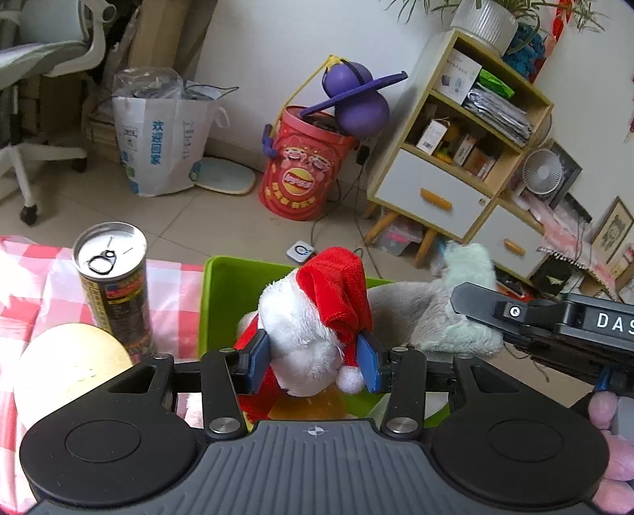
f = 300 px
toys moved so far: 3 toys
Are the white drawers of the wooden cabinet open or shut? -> shut
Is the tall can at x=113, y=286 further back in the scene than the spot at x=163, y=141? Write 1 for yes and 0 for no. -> 0
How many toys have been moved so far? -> So far, 3 toys have been moved.
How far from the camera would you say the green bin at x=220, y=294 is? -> 296 mm from the camera.
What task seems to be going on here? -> moving soft toys with a gripper
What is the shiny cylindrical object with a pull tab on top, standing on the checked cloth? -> a drink can
